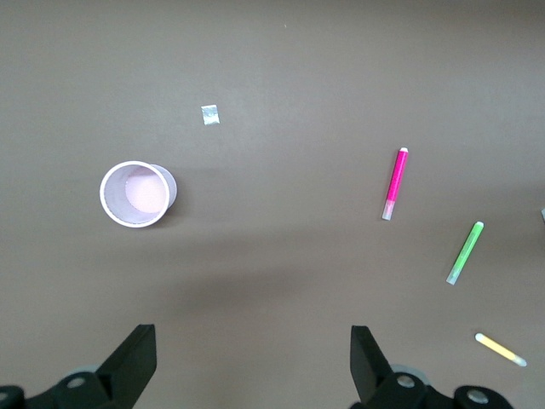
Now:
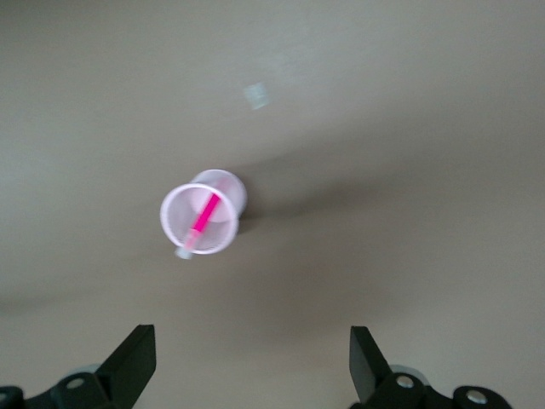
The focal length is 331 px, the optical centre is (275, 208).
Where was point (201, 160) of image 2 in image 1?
[146, 153]
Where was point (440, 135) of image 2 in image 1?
[339, 184]
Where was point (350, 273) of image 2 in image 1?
[250, 284]
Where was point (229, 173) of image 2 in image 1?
[166, 170]
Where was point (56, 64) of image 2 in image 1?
[38, 32]
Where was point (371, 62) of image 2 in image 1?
[301, 117]
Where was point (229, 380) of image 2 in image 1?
hidden
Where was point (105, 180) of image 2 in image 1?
[45, 145]
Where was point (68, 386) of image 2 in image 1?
on the gripper
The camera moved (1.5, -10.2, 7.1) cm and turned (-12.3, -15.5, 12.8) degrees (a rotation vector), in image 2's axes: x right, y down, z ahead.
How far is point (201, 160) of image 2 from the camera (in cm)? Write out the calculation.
Same point in image 1: (146, 153)
Lens distortion: small
Corrected for the turn = (146, 153) rotated by (12.3, 15.5, -12.8) degrees = (221, 103)
Shift in y = 103 − 160 = -57 px
Pixels from centre = 103 − 208 = -105 px
Depth = (focal length × move down − pixels from centre × move ahead) / shift = (331 × (-10.2) − (-105) × 7.1) / (-57) = (-3376.2 − (-745.5)) / (-57) = -2630.7 / (-57) = 46.2 cm
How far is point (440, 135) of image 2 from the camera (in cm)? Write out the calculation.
Same point in image 1: (339, 184)
Lens distortion: small
Corrected for the turn = (339, 184) rotated by (12.3, 15.5, -12.8) degrees = (428, 78)
Shift in y = 78 − 135 = -57 px
Pixels from centre = 78 − 208 = -130 px
Depth = (focal length × move down − pixels from centre × move ahead) / shift = (331 × (-10.2) − (-130) × 7.1) / (-57) = (-3376.2 − (-923)) / (-57) = -2453.2 / (-57) = 43.0 cm
